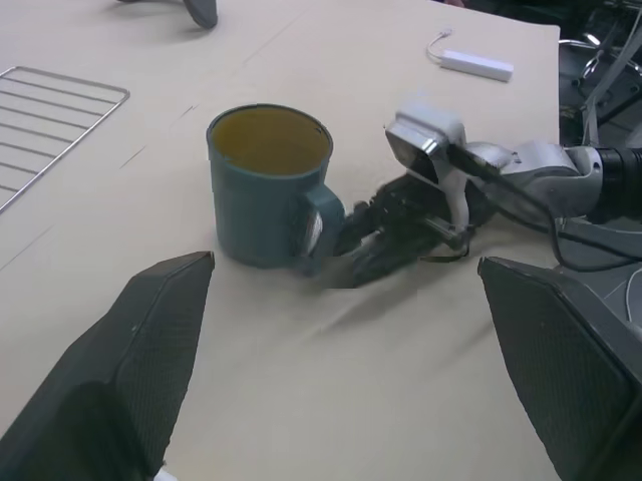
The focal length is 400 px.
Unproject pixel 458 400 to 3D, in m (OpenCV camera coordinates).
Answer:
(0.088, 0.101, 0.250)

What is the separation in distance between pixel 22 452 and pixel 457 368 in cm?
25.7

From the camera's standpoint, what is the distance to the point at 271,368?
0.257 metres

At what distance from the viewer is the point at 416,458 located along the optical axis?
0.226 metres

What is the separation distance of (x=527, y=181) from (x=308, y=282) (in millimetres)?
182

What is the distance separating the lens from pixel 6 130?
1.315ft

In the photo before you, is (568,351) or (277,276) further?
(277,276)

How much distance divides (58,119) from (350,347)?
39.1cm

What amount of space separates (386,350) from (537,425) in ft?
0.647

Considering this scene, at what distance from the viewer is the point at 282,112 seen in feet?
0.888

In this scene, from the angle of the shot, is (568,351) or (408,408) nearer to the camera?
(568,351)

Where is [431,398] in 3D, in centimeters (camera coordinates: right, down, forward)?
(7.1, 10.0, 25.0)

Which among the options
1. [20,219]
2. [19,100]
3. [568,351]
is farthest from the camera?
[19,100]

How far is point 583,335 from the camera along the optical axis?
0.065m

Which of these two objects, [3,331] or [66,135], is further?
[66,135]

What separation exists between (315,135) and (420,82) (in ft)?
1.036

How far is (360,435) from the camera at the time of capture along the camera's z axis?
0.233m

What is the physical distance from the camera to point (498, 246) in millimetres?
339

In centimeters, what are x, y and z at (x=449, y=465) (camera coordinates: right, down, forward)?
(7.4, 12.9, 22.5)

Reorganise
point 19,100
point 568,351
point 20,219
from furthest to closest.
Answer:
point 19,100 → point 20,219 → point 568,351

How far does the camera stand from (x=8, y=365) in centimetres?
24.7

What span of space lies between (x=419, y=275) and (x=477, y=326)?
0.056 meters

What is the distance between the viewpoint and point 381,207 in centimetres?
28.6
